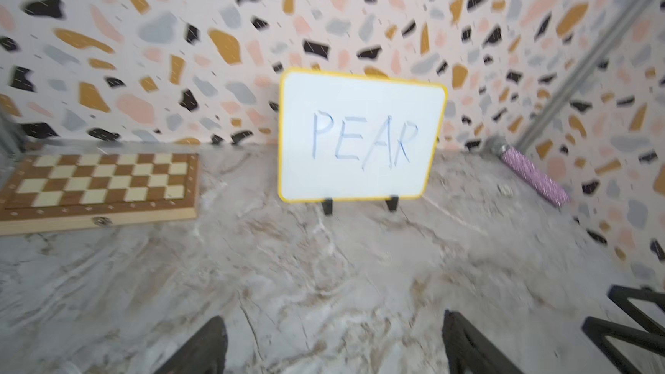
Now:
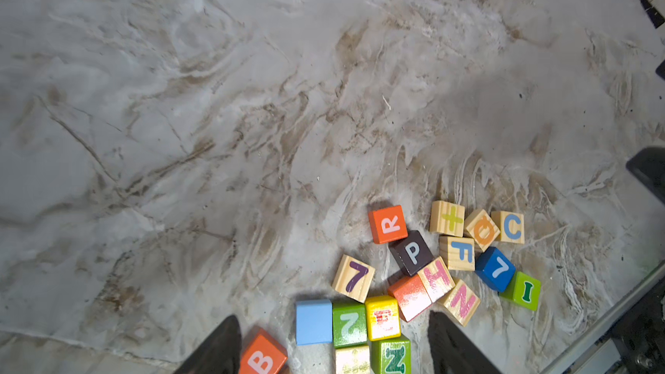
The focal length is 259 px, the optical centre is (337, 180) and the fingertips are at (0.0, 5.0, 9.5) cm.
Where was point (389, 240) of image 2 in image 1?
out of view
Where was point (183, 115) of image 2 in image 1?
[311, 320]
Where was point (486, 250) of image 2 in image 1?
out of view
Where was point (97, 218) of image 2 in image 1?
out of view
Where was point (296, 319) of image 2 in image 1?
out of view
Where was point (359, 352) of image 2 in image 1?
out of view
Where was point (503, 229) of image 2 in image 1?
out of view
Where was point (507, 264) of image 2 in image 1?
out of view
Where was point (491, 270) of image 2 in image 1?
out of view
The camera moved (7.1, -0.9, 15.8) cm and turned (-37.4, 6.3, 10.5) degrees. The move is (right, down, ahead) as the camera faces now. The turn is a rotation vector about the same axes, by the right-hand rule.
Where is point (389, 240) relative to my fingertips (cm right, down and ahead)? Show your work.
Same point in image 1: out of view, so can't triangulate
Depth ≈ 24.2 cm
Right of the camera ≈ 4.9 cm
Down from the camera ≈ 5.2 cm
From the fingertips = (right, down, depth) − fingertips = (4.9, 5.2, 24.2) − (0.0, 5.0, 9.5) = (4.9, 0.2, 14.7) cm
Would closing now pinch that exact spot? no
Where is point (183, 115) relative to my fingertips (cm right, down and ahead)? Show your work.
Same point in image 1: (311, 320)
Lens distortion: small
With the camera's turn undone = (311, 320) rotated by (37.4, -6.3, -10.5) degrees = (294, 145)
Disparity in x = 294 − 183 = 111 px
Pixels from centre = 294 − 337 = -43 px
Depth = (focal length × move right − pixels from centre × move ahead) ÷ disparity = (259 × 7.1 − (-43) × 15.8) ÷ 111 = (1838.9 − (-679.4)) ÷ 111 = 2518.3 ÷ 111 = 22.7 cm
Right of the camera ≈ -13.6 cm
Down from the camera ≈ -5.4 cm
From the fingertips = (right, down, depth) − fingertips = (-13.6, -5.4, 22.7) − (0.0, 5.0, 9.5) = (-13.6, -10.4, 13.2) cm
Would closing now pinch that exact spot? no
